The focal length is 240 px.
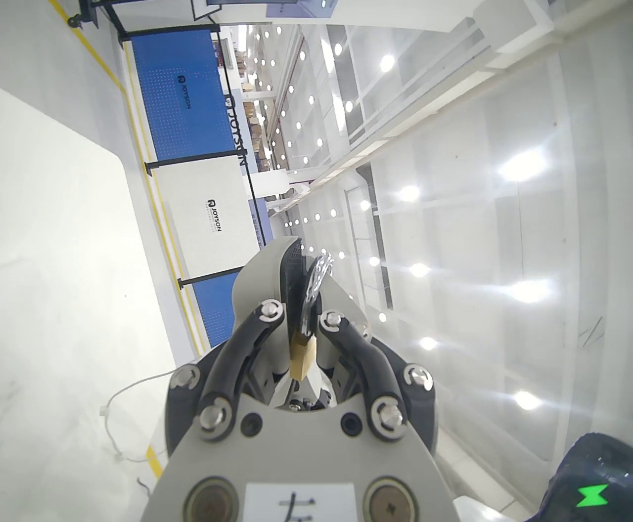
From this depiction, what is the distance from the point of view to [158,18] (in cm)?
233.4

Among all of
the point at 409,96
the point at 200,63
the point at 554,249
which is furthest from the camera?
the point at 409,96

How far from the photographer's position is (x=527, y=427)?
418.5 cm

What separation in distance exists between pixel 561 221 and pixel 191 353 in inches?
217.90

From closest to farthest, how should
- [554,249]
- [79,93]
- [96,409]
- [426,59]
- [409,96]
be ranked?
[96,409] → [79,93] → [554,249] → [426,59] → [409,96]

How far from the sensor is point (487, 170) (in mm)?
3893

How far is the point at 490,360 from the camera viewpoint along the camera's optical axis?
459.1 centimetres

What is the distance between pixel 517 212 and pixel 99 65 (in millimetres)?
5628

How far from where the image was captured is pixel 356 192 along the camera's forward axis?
677.1 centimetres

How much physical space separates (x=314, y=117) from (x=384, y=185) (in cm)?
346.3

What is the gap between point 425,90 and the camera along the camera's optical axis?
163.21 inches

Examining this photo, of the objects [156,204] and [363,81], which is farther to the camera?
[363,81]

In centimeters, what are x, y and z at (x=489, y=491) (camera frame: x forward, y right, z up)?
(454.2, 394.8, -497.7)

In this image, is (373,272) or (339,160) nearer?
(339,160)

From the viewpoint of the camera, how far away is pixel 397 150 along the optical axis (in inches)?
210.28

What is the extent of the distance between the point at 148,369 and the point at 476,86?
5.453 m

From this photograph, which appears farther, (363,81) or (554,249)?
(363,81)

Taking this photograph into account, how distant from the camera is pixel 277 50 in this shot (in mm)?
7092

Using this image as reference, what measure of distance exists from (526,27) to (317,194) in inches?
247.55

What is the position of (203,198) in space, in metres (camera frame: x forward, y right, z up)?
(2.968, -1.326, 0.794)

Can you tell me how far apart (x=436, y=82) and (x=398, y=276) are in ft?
13.852

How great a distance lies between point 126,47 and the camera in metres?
2.466

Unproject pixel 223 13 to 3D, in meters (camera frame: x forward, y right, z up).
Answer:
(2.441, -0.941, 2.782)
